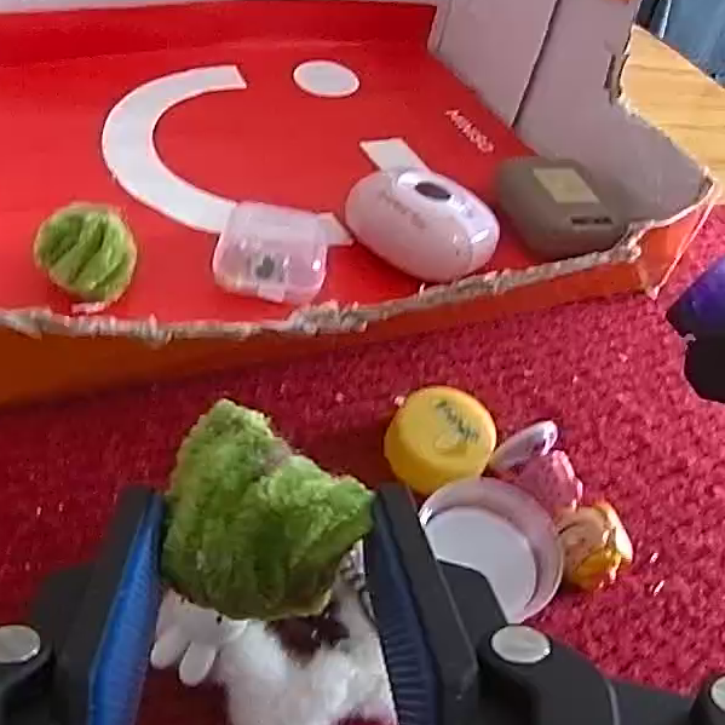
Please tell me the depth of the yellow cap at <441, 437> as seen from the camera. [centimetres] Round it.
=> Somewhere near 20 cm.
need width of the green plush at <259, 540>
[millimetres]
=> Probably around 30 mm.
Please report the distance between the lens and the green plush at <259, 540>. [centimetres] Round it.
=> The green plush at <259, 540> sits about 10 cm away.
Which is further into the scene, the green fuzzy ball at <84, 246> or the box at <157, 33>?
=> That's the box.
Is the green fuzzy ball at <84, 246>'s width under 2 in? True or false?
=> true
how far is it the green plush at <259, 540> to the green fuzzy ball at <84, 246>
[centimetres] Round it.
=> That's roughly 12 cm.
